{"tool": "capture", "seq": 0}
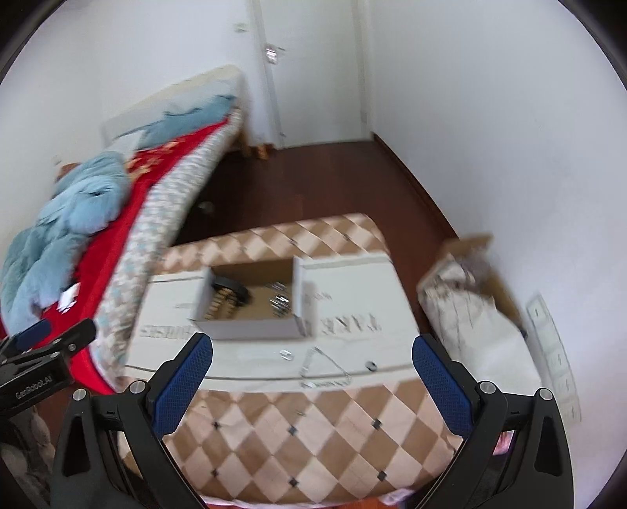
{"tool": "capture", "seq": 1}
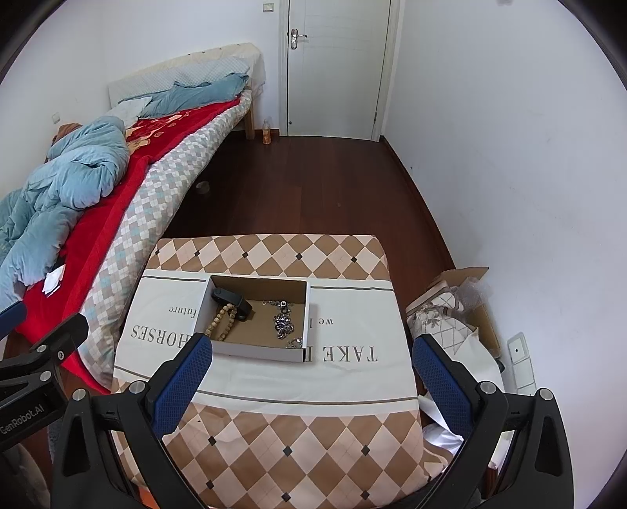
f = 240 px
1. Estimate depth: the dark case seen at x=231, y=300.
Roughly 0.40 meters.
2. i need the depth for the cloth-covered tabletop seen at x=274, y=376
Roughly 0.37 meters.
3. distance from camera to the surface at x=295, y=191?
Roughly 1.43 meters.
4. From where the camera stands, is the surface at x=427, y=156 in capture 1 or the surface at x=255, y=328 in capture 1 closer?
The surface at x=255, y=328 in capture 1.
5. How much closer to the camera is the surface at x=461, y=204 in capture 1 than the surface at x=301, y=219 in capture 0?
0.39 meters.
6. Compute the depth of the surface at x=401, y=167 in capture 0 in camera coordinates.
Roughly 1.56 meters.
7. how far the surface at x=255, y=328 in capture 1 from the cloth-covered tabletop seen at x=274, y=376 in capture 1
Roughly 0.10 meters.
